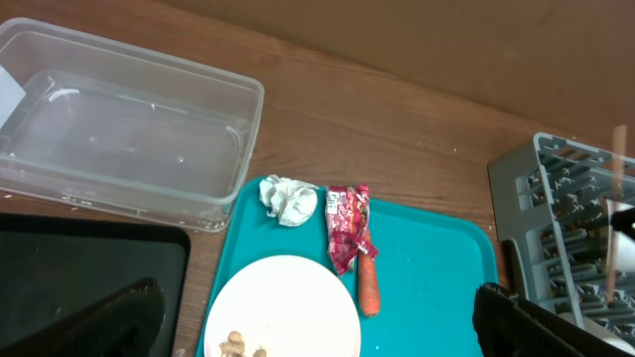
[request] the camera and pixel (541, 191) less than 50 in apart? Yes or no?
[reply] Yes
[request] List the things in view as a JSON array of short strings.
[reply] ["clear plastic bin", "black tray", "teal tray", "white plate", "crumpled white paper", "shiny red wrapper", "carrot", "grey wire rack", "wooden table", "gripper jaws"]
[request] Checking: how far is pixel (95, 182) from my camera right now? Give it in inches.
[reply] Approx. 14.0 in
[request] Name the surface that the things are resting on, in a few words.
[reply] A brown wooden table
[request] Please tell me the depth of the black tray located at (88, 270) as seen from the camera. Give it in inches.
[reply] Approx. 15.2 in
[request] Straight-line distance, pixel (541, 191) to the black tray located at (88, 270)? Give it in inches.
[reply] Approx. 25.0 in
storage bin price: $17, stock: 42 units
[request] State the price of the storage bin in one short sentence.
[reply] The storage bin costs $17.
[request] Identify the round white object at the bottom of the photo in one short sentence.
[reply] It is a white plate with a few small brown pieces on it.
